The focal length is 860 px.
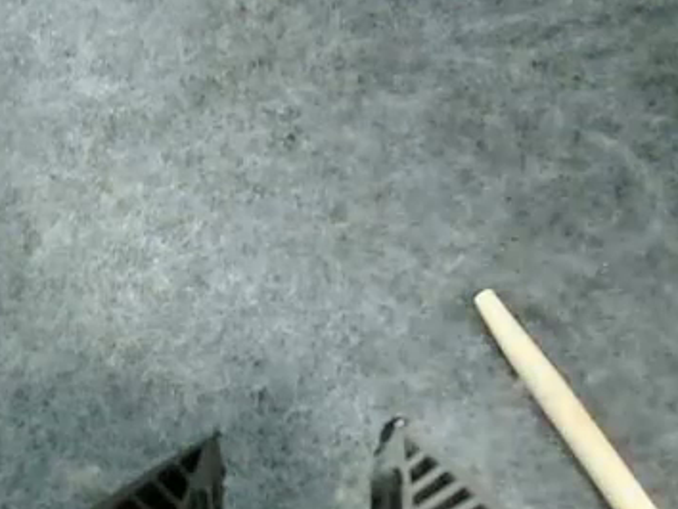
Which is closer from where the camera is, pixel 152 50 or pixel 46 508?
pixel 46 508

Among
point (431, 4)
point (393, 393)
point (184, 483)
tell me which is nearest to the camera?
point (184, 483)

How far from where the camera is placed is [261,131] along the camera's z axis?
0.169 m

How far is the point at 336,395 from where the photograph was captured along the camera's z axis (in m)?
0.151

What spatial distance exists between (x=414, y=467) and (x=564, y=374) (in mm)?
44

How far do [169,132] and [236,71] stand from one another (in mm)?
18

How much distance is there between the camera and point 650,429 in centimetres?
14.4

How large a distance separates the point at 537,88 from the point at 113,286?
86mm

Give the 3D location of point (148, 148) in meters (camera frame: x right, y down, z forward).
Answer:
(-0.038, -0.021, 0.171)

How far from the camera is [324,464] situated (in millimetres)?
148

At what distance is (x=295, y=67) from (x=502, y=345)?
67 millimetres

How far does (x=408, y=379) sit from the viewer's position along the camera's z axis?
0.151 m

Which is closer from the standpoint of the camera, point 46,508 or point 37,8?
point 46,508

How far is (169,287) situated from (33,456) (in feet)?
0.132

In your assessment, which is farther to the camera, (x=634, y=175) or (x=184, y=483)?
(x=634, y=175)

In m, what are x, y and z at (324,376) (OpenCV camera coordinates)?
(-0.002, 0.022, 0.153)

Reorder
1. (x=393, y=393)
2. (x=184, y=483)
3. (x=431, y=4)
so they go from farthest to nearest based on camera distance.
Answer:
(x=431, y=4), (x=393, y=393), (x=184, y=483)

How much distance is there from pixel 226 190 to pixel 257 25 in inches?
1.38

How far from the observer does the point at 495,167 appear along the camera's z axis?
161 millimetres

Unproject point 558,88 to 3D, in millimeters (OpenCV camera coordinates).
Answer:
(39, -30, 164)

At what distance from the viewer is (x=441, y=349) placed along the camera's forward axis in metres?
0.152

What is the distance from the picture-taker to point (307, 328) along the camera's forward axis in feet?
0.510

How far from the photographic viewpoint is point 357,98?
0.169 m
